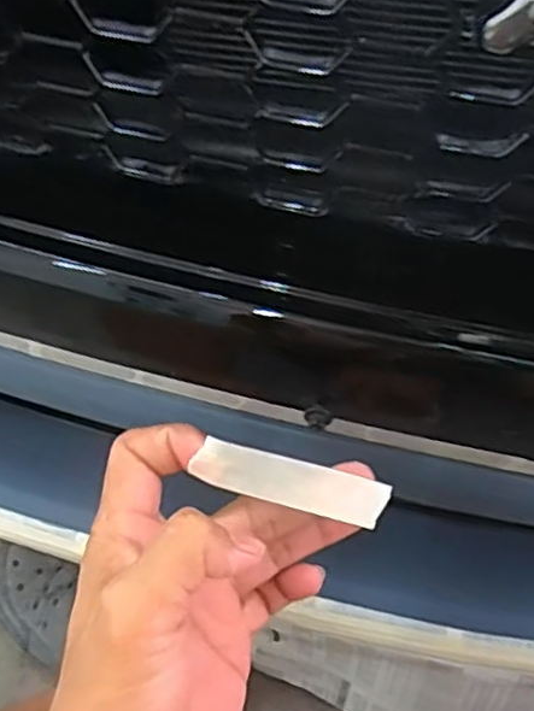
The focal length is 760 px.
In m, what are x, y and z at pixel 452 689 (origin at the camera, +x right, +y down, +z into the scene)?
(0.138, 0.249, 0.554)

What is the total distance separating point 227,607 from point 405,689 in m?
0.348

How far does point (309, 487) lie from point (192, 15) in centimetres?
20.1

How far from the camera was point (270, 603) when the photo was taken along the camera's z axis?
0.318m

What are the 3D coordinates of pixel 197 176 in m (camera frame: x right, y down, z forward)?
(-0.036, -0.092, 0.400)

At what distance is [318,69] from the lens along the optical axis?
1.079 feet

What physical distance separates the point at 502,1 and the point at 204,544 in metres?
0.220

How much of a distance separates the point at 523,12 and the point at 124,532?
0.769 ft

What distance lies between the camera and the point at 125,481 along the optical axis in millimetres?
284

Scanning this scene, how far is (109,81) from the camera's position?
36.4 centimetres

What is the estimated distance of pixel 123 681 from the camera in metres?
0.224

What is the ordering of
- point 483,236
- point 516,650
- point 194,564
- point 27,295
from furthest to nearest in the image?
point 27,295 → point 516,650 → point 483,236 → point 194,564

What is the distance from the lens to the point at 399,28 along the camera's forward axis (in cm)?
30.7

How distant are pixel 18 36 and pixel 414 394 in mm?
422

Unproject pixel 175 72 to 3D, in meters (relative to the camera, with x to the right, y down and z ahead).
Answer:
(-0.041, -0.127, 0.352)

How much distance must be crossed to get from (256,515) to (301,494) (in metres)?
0.020

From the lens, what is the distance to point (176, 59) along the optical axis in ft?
1.138

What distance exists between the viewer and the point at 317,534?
12.20 inches

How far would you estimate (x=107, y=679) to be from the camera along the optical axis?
225mm

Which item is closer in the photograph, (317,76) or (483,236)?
(317,76)

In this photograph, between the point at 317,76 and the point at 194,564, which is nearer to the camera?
the point at 194,564

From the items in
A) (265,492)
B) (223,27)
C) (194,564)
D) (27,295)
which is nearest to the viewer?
(194,564)

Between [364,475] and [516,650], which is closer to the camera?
[364,475]
